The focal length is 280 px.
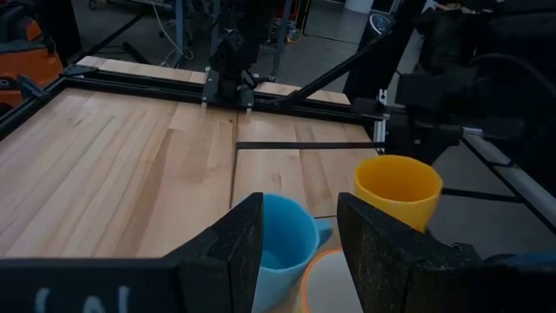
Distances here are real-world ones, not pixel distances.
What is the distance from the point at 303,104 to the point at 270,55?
2960mm

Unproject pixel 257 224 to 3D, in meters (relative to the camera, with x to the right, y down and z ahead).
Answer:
(-0.007, 0.020, 0.086)

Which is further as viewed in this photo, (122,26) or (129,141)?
(122,26)

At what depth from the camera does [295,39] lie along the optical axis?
13.315 ft

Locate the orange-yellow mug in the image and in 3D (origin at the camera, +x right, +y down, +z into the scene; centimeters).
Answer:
(395, 191), at (14.1, 4.0, 34.3)

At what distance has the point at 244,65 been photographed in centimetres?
62.2

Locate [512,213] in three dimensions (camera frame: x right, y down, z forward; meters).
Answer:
(1.745, 0.405, 2.086)

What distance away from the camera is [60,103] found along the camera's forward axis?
1.926ft

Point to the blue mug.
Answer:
[282,248]

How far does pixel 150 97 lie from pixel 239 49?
0.832 feet

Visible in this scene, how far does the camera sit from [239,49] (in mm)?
590

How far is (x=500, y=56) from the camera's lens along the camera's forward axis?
0.285m

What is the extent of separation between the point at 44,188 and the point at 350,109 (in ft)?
2.277

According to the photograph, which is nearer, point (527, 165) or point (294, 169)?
point (294, 169)

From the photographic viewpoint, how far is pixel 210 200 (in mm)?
461

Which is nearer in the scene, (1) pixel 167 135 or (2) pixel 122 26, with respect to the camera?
(1) pixel 167 135

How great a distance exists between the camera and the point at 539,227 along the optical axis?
2.025m

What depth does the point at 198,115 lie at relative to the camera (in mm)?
651

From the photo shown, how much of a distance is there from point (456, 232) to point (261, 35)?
186.2 cm
